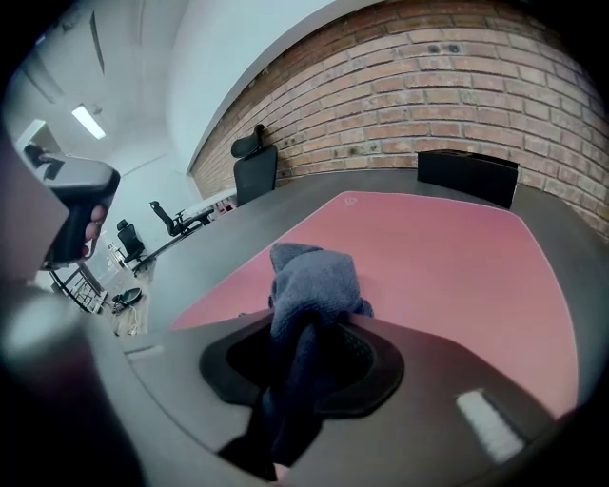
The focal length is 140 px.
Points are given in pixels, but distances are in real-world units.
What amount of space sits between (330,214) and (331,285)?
0.197m

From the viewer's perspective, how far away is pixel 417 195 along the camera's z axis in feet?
0.817

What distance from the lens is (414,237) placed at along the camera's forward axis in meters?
0.158

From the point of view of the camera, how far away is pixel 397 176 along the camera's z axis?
392 mm

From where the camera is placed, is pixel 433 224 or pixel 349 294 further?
pixel 433 224

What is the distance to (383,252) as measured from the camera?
0.154m

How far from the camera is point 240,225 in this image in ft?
1.155

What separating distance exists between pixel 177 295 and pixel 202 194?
12.790 ft

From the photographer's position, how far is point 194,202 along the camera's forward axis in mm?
3359

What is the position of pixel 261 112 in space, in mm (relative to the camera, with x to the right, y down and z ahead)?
(-276, -798, 726)

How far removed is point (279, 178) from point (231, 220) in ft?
2.164

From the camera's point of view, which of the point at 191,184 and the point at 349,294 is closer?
the point at 349,294

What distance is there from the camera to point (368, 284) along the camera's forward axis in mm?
125

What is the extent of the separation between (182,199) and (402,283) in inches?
180.50

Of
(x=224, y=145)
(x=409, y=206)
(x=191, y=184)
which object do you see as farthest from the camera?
(x=191, y=184)

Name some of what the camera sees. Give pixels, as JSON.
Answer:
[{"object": "black box", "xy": [465, 175]}, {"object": "brick wall", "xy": [458, 86]}]

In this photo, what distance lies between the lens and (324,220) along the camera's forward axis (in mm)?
258

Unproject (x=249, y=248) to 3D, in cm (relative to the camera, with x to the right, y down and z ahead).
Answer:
(-9.5, 2.0, 24.0)
